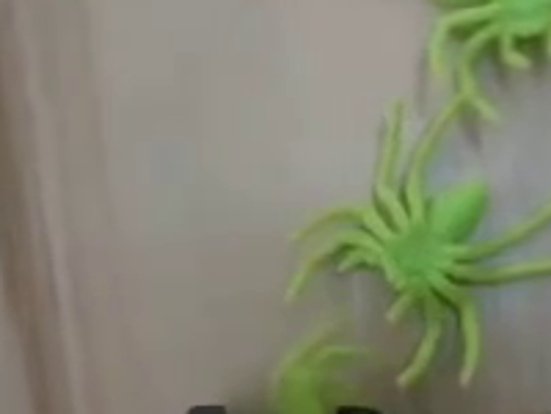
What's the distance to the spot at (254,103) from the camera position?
113 mm

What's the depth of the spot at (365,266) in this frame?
109 mm

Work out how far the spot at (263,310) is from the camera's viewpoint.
109 mm

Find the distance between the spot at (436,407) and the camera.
107 mm

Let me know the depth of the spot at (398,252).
109 mm

